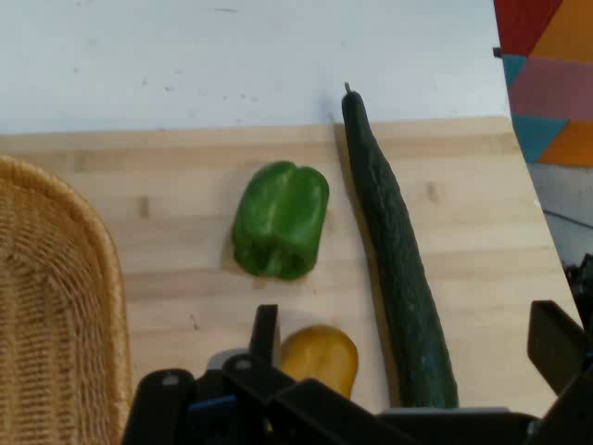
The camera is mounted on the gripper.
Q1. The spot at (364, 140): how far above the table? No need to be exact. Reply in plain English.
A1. Measured up from the table, the spot at (364, 140) is at 4 cm.

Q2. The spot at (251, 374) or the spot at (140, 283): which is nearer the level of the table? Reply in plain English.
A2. Of the spot at (251, 374) and the spot at (140, 283), the spot at (140, 283) is lower.

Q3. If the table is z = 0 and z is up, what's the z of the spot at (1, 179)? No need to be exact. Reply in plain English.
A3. The spot at (1, 179) is 7 cm above the table.

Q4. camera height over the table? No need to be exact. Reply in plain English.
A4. The lens's height over the table is 40 cm.

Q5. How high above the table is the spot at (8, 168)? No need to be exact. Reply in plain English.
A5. The spot at (8, 168) is 8 cm above the table.

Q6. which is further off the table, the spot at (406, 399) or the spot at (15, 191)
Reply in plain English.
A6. The one that's higher is the spot at (15, 191).

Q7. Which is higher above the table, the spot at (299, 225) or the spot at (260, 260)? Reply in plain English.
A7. Of the spot at (299, 225) and the spot at (260, 260), the spot at (299, 225) is higher.

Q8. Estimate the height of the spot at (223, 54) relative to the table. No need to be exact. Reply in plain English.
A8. The spot at (223, 54) is 0 cm above the table.

